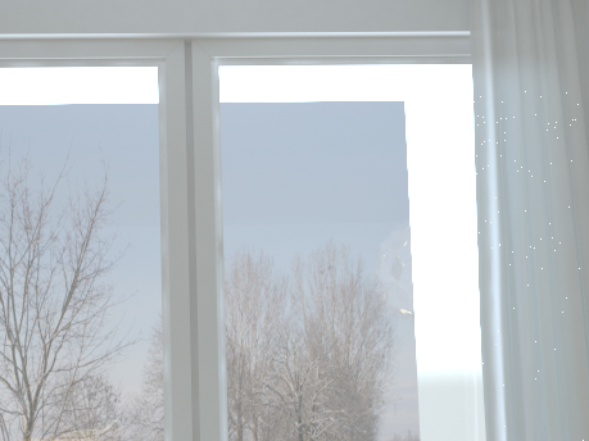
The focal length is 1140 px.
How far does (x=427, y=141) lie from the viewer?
13.0ft

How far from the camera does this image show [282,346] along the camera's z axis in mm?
3788

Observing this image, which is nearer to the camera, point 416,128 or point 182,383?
point 182,383

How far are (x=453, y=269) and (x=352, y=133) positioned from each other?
0.58m

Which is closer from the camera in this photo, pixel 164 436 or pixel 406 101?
pixel 164 436

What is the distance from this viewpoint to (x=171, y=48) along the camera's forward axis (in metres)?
3.88

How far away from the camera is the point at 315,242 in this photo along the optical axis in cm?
385

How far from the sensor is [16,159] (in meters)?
3.80

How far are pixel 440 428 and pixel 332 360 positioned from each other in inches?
16.8

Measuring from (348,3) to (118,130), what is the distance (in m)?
0.89

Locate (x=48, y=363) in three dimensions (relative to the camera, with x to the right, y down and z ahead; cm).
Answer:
(-81, 47, 370)

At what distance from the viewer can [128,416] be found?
12.2ft

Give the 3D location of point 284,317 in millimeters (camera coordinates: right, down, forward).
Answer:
(-35, 326, 3804)

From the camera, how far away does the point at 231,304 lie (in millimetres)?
3795

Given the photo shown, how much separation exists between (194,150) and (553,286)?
4.17 feet

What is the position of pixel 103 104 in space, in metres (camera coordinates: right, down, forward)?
(-0.65, -0.39, 3.86)

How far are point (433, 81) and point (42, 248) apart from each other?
1457 mm

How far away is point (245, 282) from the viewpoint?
12.5 ft

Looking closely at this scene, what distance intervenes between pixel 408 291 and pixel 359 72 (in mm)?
779

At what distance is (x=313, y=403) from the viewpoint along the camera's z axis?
377 cm
